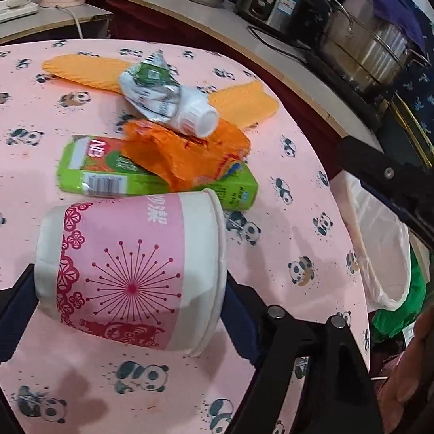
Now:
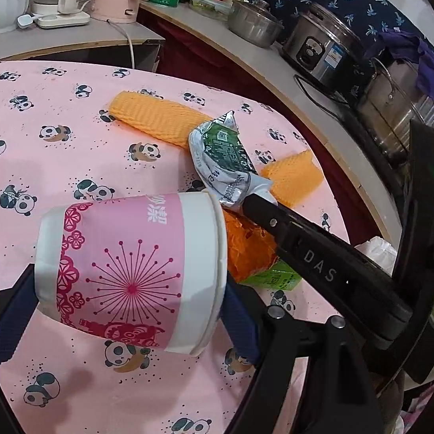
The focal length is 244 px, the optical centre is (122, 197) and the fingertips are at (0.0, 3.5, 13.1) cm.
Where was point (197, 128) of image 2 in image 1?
[126, 71]
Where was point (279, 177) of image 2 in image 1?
[226, 106]
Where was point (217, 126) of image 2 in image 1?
[146, 66]
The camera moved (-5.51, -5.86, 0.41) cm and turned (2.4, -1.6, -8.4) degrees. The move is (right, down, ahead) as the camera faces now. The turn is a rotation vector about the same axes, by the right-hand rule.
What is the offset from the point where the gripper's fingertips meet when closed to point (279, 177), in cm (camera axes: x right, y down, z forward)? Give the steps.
In image 1: (226, 106)
Lens distortion: too large to triangulate
Depth by eye ≈ 26.2 cm
Right of the camera ≈ 20.0 cm
Down from the camera ≈ -2.5 cm
From the fingertips = (right, down, depth) - fingertips = (20.0, -2.5, 26.2) - (0.0, 3.5, 13.1) = (20.0, -6.0, 13.1) cm
Would the fingertips close on that exact spot? no
